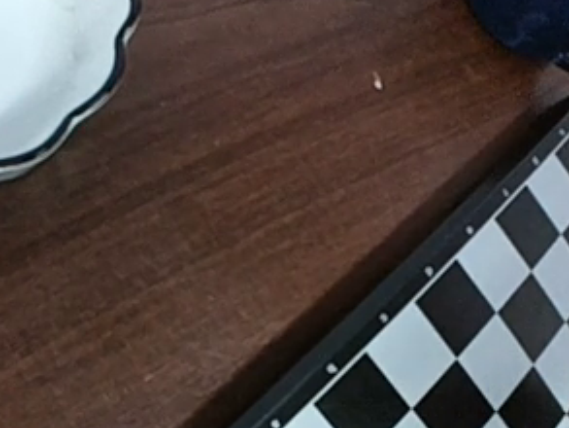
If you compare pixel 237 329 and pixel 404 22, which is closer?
pixel 237 329

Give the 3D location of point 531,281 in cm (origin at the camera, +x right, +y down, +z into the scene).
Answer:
(11.8, 2.9, 29.8)

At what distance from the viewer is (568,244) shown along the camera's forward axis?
0.314 m

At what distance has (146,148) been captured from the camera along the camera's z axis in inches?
10.55

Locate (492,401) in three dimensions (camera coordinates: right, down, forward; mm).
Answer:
(93, 81, 272)

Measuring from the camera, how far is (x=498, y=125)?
341mm

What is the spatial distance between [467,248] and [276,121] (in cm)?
10.2

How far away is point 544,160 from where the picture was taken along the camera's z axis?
1.062ft

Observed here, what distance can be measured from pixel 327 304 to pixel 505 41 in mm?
191

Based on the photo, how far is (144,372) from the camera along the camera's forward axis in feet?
0.789

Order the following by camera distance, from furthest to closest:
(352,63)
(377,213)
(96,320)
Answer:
(352,63)
(377,213)
(96,320)

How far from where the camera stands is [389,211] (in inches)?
11.79

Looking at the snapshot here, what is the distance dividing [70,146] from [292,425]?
14.2 centimetres

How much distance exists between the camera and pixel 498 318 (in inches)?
11.21

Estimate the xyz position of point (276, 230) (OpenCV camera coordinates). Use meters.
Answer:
(-0.003, 0.007, 0.277)

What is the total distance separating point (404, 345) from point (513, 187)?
10.3cm

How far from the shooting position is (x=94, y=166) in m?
0.258

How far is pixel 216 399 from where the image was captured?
0.811 feet

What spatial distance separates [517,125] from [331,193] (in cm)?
12.8

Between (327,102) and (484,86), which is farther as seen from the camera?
(484,86)

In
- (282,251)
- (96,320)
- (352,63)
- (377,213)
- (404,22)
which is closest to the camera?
(96,320)

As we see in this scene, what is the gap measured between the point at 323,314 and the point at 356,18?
0.154 meters

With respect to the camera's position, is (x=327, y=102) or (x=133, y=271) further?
(x=327, y=102)
